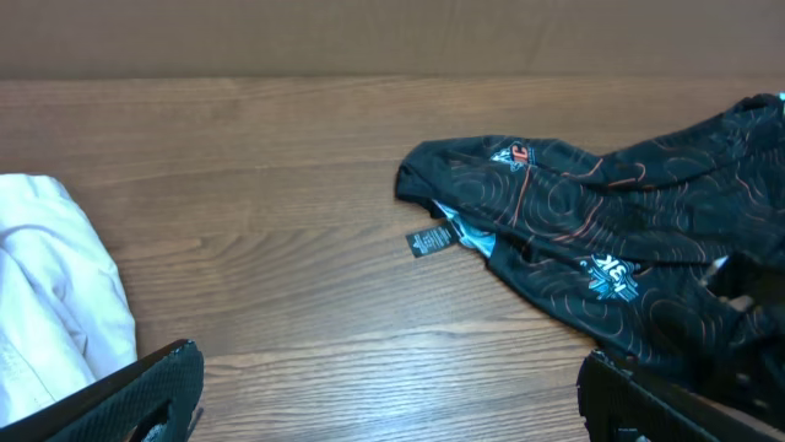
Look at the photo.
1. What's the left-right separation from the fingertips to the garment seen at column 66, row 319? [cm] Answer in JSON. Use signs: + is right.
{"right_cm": -25.3}
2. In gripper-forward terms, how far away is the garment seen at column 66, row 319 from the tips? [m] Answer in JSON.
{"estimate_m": 0.169}
